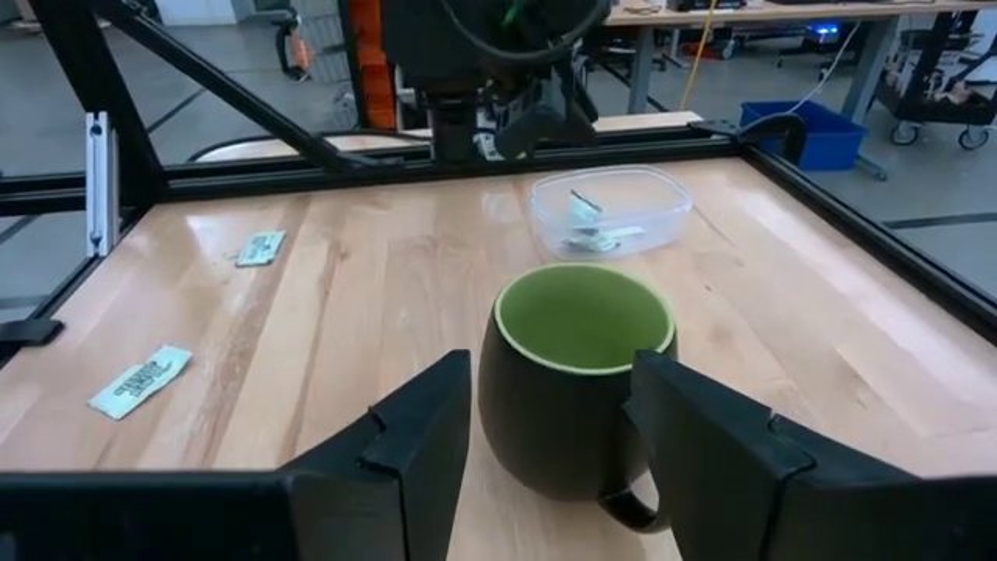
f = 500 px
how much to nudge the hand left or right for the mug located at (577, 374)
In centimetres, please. Taken left-right from the claw, the mug located at (577, 374) is located 2.0 centimetres right.
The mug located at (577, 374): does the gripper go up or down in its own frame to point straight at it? In the tool frame, the vertical direction toward the mug located at (577, 374) is down.
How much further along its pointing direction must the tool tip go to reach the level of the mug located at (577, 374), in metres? Ignoring sideways offset, the mug located at (577, 374) is ahead of the fingertips along the gripper's axis by 0.085 metres.
